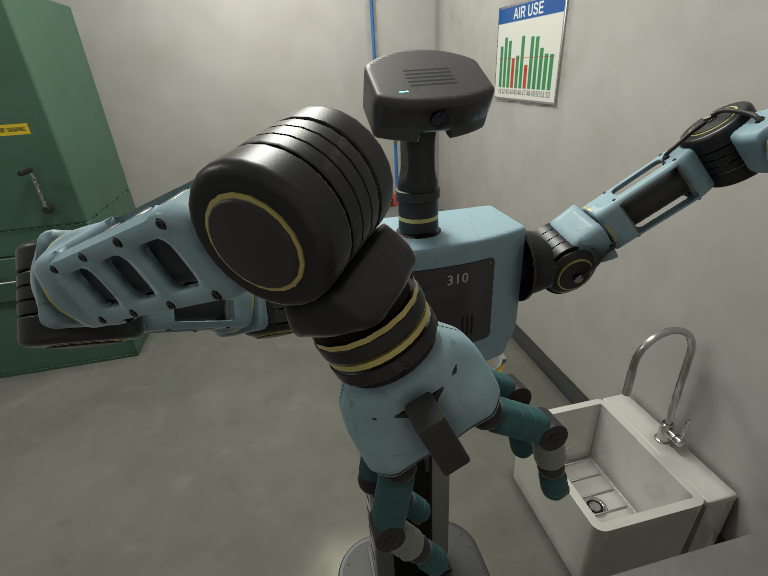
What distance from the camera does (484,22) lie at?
2.508 m

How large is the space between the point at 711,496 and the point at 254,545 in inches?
61.98

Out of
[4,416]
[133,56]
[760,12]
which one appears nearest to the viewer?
[760,12]

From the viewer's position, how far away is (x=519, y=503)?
5.680 feet

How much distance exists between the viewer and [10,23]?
1967mm

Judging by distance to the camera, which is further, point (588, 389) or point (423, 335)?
point (588, 389)

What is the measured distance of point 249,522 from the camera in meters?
1.721

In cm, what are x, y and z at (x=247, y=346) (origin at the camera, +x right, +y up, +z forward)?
(-89.1, -38.2, 283.5)

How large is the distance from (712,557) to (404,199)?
805 millimetres

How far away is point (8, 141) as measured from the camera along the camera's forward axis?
7.072 feet

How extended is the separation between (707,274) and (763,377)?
0.329 meters

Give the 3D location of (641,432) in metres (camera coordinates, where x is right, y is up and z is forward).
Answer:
(0.955, -0.536, 1.610)

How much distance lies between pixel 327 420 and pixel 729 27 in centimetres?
210.9

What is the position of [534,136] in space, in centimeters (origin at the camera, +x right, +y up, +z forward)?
(75.7, 76.2, 218.3)

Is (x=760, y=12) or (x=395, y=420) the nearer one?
(x=395, y=420)

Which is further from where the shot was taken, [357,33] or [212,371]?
[357,33]

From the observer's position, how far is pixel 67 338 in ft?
1.117

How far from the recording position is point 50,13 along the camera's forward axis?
233.5 centimetres

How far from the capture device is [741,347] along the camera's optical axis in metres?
1.288

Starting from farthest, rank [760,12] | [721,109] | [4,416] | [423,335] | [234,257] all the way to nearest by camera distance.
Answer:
1. [4,416]
2. [760,12]
3. [721,109]
4. [423,335]
5. [234,257]

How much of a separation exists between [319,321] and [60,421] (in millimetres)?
2789

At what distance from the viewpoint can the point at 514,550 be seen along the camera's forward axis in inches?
61.69

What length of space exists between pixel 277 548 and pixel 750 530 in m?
1.575
